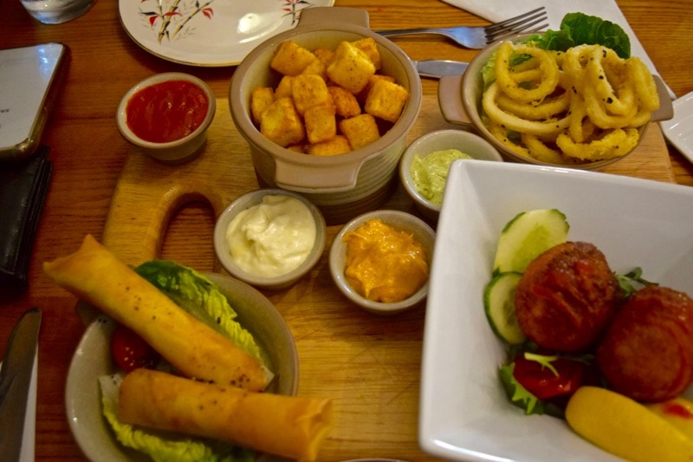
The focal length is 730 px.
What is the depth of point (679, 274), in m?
0.39
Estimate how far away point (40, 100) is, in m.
0.54
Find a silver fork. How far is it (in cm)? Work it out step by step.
Pixel: (481, 32)
Edges: (380, 34), (545, 23)
Apparent size = √((545 − 380)² + (34 − 23)²) = 165 px
Actual size ≈ 13.5 cm
Distance = focal length × actual size ÷ apparent size = 730 × 13.5 ÷ 165 = 59.7 cm
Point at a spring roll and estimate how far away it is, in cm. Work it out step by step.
Pixel: (156, 318)
Edges: (59, 257), (262, 389)
Apparent size = √((262 − 59)² + (389 − 257)²) = 242 px
Actual size ≈ 13.1 cm
Distance = focal length × actual size ÷ apparent size = 730 × 13.1 ÷ 242 = 39.5 cm
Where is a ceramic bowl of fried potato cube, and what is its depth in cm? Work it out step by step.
Pixel: (327, 111)
Edges: (310, 9), (346, 220)
Apparent size = √((346 − 310)² + (220 − 9)²) = 214 px
Actual size ≈ 13.6 cm
Distance = focal length × actual size ÷ apparent size = 730 × 13.6 ÷ 214 = 46.4 cm
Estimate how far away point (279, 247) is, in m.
0.44
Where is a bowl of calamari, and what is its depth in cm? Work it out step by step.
Pixel: (560, 94)
Edges: (438, 96), (667, 94)
Apparent size = √((667 − 438)² + (96 − 94)²) = 229 px
Actual size ≈ 15.4 cm
Distance = focal length × actual size ÷ apparent size = 730 × 15.4 ÷ 229 = 49.1 cm
